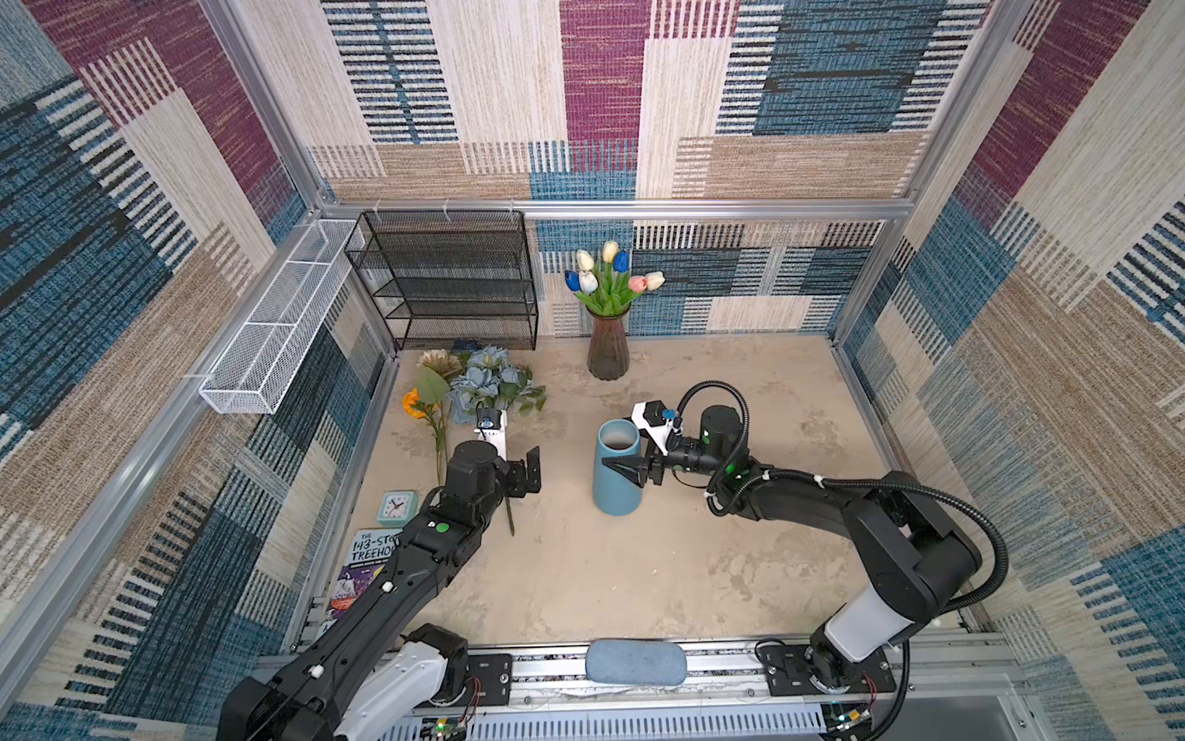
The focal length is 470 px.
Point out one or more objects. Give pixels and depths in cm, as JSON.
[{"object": "dark blue tulip", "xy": [621, 260], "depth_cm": 94.9}, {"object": "cream tulip", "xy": [584, 260], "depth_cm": 97.0}, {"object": "pink tulip", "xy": [637, 284], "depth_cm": 92.4}, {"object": "red ribbed glass vase", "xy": [610, 341], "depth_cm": 106.0}]
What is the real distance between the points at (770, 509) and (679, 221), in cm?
65.9
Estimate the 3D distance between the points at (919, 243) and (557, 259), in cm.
77.7
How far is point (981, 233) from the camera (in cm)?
81.6
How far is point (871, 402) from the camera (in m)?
1.168
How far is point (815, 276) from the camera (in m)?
1.162
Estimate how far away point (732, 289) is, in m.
1.184
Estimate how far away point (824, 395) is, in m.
1.129
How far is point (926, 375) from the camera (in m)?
0.965
